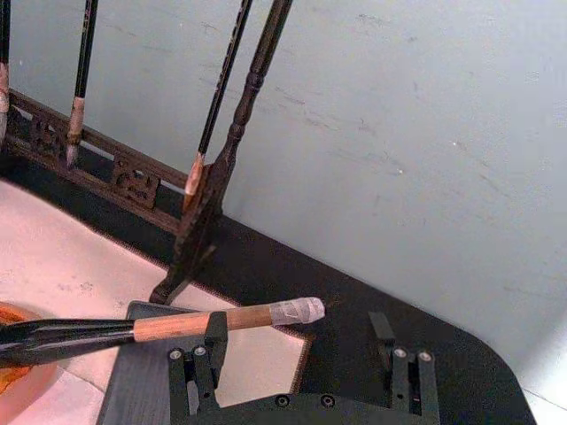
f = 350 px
1. distance camera point x=183, y=103
It's about 45.8 centimetres away.
2. distance camera point x=348, y=359
It's about 33.8 centimetres away.
3. distance camera point x=66, y=121
It's about 30.5 centimetres away.
